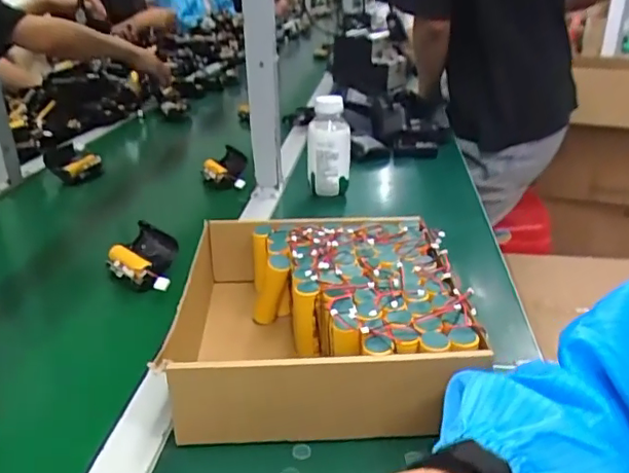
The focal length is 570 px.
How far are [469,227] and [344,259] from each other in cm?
25.6

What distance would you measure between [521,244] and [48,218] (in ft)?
3.448

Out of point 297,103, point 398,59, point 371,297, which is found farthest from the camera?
point 297,103

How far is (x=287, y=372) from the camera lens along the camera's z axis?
38.5 cm

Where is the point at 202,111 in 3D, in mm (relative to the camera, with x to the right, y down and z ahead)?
(-323, -362, 1654)

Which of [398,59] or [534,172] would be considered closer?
[534,172]

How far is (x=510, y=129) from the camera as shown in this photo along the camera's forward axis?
125.2cm

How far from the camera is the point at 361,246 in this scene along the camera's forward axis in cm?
53.7

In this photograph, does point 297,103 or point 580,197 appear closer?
point 580,197

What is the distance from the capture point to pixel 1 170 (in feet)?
3.060

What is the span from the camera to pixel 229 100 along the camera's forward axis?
1.722 metres

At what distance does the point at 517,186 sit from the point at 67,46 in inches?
42.41

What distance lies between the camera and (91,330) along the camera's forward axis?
0.609m

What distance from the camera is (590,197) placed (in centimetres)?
166.6

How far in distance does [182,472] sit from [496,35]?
3.667 ft

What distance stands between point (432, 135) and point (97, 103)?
0.783m

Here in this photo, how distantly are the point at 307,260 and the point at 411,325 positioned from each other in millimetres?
126

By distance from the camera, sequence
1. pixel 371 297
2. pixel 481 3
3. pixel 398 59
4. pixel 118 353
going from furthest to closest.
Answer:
pixel 398 59, pixel 481 3, pixel 118 353, pixel 371 297

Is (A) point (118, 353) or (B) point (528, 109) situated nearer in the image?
(A) point (118, 353)

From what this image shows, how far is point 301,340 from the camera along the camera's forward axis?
49.4 centimetres

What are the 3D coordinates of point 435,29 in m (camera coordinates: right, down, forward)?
(0.256, -0.439, 1.211)

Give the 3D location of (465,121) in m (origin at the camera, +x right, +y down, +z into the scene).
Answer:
(0.322, -0.245, 1.223)

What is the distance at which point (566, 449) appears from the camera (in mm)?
285
